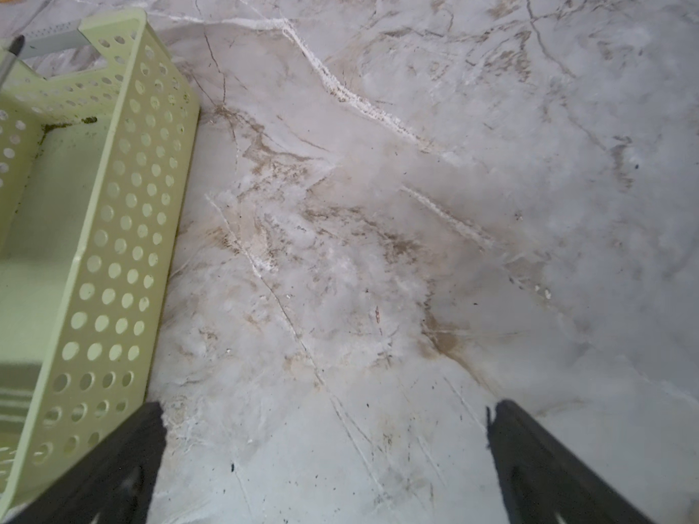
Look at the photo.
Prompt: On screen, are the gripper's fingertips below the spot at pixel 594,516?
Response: no

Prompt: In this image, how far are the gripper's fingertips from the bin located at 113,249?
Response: 17.8 cm

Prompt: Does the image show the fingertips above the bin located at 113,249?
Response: no

